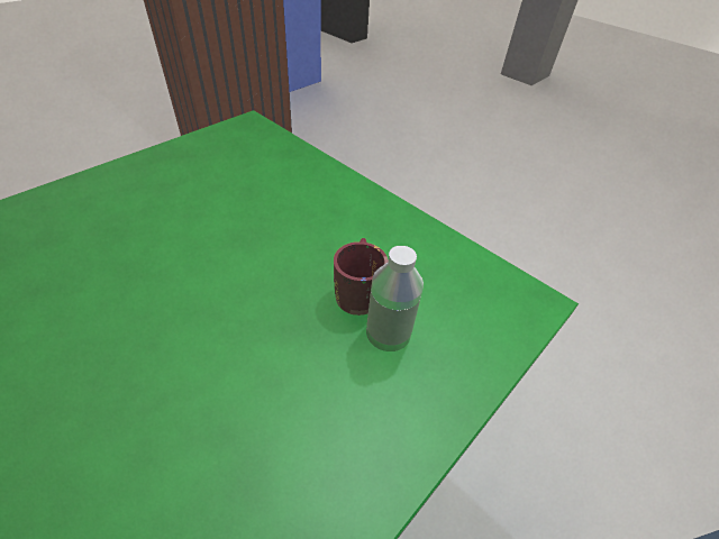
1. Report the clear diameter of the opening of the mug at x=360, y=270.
63mm
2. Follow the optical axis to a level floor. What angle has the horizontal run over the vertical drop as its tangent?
44°
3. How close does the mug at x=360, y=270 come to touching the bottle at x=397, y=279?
6mm
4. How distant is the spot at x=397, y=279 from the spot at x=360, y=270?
148mm
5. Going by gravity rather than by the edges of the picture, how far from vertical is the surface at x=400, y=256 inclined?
89°
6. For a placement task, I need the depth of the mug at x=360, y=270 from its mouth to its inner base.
73mm
